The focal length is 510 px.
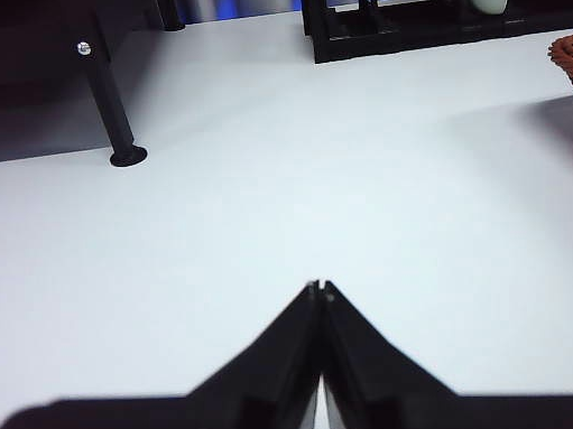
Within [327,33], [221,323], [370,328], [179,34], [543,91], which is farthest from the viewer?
[179,34]

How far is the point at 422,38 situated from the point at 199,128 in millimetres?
274

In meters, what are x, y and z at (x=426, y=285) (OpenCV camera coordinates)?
(0.075, 0.038, 0.271)

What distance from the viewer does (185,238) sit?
0.330m

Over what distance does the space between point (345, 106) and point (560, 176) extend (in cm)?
19.6

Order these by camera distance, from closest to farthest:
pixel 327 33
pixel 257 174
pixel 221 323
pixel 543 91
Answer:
1. pixel 221 323
2. pixel 257 174
3. pixel 543 91
4. pixel 327 33

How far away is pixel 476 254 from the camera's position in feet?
0.934

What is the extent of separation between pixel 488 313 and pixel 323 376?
0.165 metres

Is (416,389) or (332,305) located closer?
(416,389)

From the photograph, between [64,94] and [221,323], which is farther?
[64,94]

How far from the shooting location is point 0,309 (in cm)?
29.6

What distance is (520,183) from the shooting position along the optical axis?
0.334 metres

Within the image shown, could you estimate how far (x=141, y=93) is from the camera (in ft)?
1.778

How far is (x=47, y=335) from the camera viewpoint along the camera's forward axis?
27.7 centimetres

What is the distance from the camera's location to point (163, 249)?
0.323 meters

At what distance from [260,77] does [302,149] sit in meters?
0.170

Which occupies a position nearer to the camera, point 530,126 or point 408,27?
point 530,126

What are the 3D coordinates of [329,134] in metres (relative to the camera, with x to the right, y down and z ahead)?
(0.035, -0.067, 0.421)

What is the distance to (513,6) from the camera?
0.577 meters

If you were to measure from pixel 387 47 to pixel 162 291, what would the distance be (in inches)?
15.47

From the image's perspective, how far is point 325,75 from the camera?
0.527m

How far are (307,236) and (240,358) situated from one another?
8.91 inches

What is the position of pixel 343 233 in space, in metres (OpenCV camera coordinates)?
(0.035, 0.012, 0.314)
